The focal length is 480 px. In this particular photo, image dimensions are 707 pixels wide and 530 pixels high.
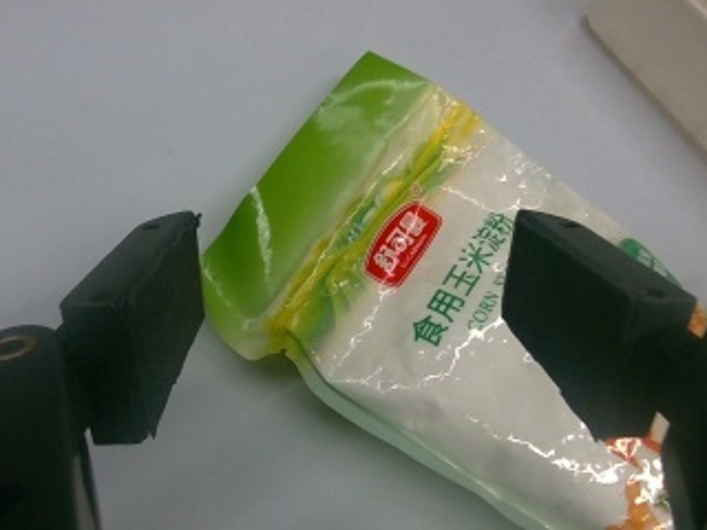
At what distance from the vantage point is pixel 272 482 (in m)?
0.148

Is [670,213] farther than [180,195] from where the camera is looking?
Yes

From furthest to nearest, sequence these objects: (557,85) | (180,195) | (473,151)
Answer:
(557,85) → (473,151) → (180,195)

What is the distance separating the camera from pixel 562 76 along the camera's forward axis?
283 mm

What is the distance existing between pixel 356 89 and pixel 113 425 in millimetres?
167

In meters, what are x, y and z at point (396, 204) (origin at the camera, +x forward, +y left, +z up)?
(0.187, -0.016, 0.023)

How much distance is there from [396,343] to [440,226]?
0.053 m

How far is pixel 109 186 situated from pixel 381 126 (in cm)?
10.9

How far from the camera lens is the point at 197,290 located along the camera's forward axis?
4.00 inches

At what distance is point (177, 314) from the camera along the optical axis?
0.090m

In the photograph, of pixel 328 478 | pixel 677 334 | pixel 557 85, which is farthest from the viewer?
pixel 557 85

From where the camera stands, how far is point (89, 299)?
7.0 cm

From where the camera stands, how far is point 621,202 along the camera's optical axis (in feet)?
0.819

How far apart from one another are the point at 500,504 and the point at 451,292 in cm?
6.9

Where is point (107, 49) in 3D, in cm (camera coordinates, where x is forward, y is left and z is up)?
(20.2, 10.8, 9.5)

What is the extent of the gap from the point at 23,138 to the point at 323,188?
0.116 m

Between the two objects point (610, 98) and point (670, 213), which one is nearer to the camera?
point (670, 213)

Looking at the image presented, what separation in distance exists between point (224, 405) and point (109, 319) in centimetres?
9.3

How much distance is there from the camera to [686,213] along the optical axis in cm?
26.0

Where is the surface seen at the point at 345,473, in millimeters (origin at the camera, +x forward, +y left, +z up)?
(156, 3, -68)

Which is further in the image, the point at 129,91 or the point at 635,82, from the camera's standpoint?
the point at 635,82

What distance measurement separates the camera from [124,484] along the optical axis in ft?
0.446

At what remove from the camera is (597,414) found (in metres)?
0.083
